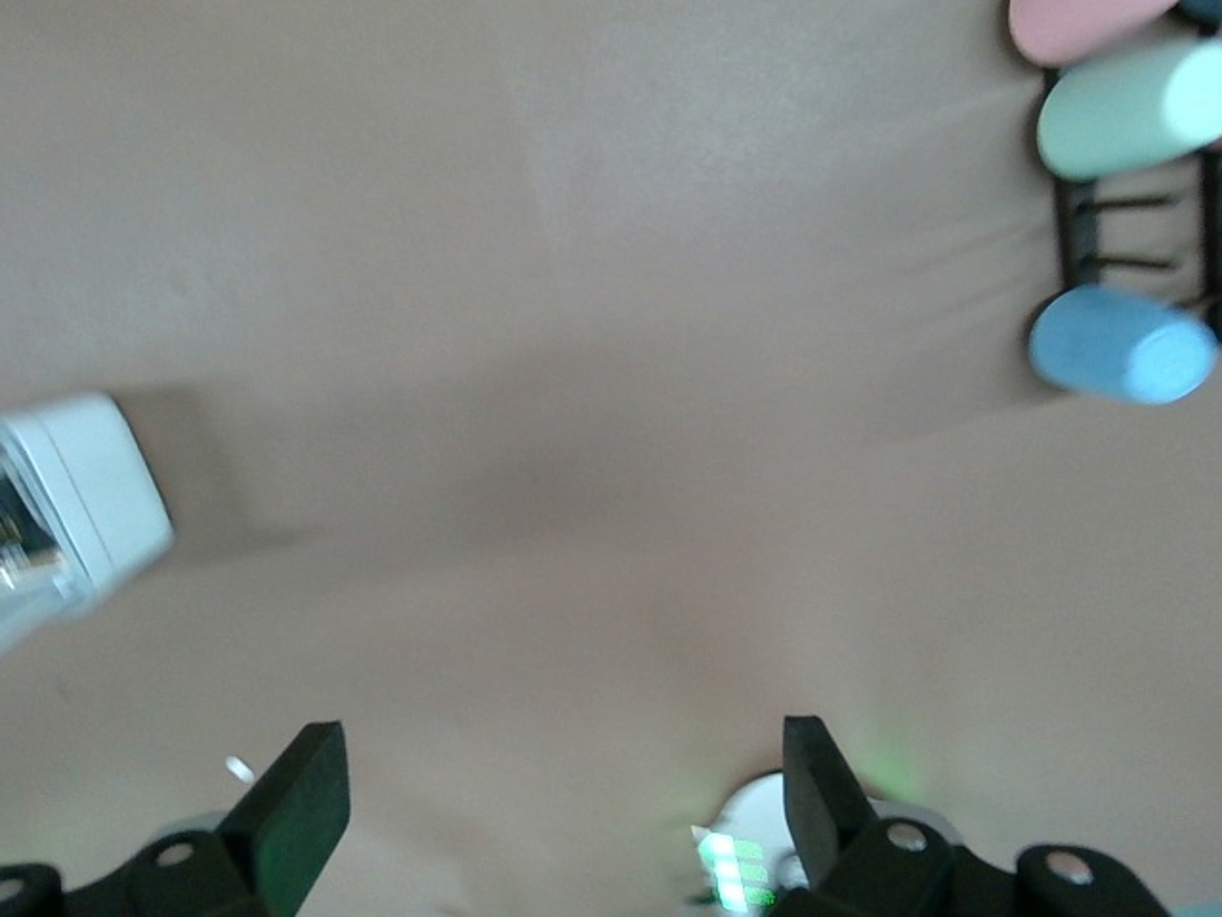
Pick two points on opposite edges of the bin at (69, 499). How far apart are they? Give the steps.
Real span ≈ 17.3 cm
Edges: (86, 396), (86, 608)
Apparent span = 608 - 396 = 212 px
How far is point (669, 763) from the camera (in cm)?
73.8
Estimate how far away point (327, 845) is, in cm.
13.6
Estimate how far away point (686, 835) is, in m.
0.77
